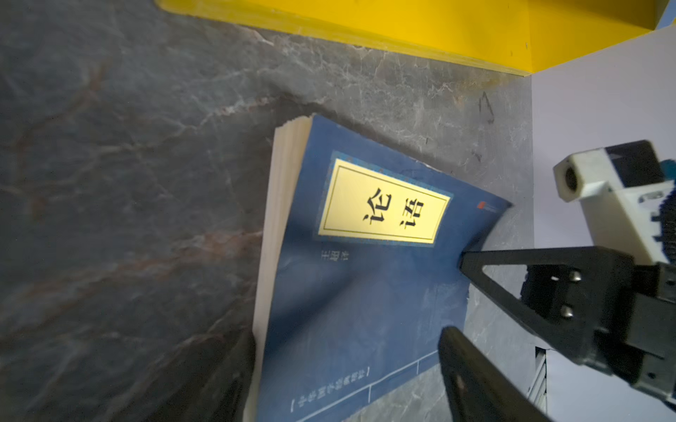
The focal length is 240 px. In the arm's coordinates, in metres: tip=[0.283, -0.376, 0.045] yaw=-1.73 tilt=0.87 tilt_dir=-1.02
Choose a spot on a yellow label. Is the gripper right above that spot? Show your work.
Yellow label: pixel (376, 207)
Where the gripper would land: (318, 331)
Gap right in the image ~ 0.025 m
Gap up in the image ~ 0.053 m
Image right, in the arm's axes = (cos(yaw), sin(yaw)) = (cos(-1.73), sin(-1.73)) = (-0.159, -0.987)
Image up, in the arm's axes = (-sin(yaw), cos(yaw)) = (0.987, -0.159)
Move = gap right * image right + gap up * image up = 0.025 * (-0.159, -0.987) + 0.053 * (0.987, -0.159) = (0.048, -0.033) m
Goal = tip + move = (0.283, -0.376) + (0.048, -0.033) = (0.331, -0.409) m
Distance to move = sqrt(0.048**2 + (-0.033)**2) = 0.058 m
Lined up (within 0.02 m)? 0.058 >= 0.02, so no
